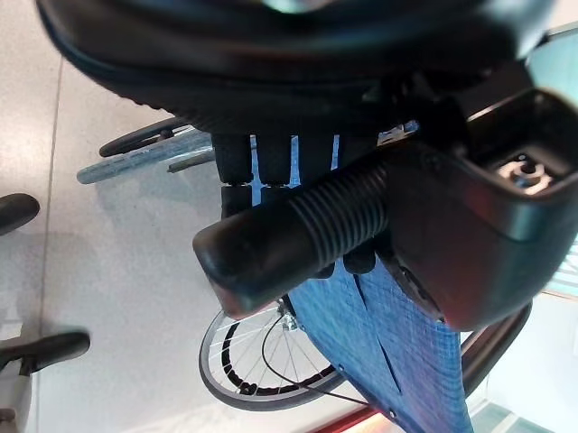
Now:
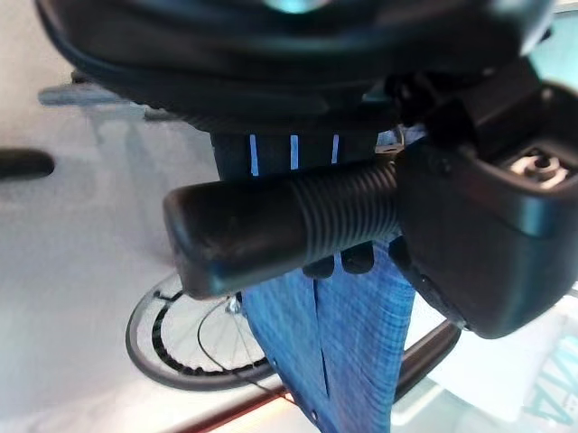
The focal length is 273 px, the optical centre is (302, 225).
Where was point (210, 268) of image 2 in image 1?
on the gripper
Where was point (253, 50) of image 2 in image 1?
on the gripper
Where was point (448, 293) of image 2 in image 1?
on the gripper
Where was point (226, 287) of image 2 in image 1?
on the gripper
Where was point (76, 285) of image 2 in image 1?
[171, 296]
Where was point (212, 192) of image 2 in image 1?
on the gripper
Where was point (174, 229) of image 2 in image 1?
on the gripper
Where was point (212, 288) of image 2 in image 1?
on the gripper
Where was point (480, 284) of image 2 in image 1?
on the gripper
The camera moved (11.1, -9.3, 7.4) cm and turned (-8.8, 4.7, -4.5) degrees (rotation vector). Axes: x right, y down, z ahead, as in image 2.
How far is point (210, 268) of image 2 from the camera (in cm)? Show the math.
Same point in image 1: it moves with the camera, so can't triangulate
Depth ≈ 6.5 cm
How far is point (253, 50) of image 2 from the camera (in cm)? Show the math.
Same point in image 1: it moves with the camera, so can't triangulate
Depth ≈ 4.7 cm
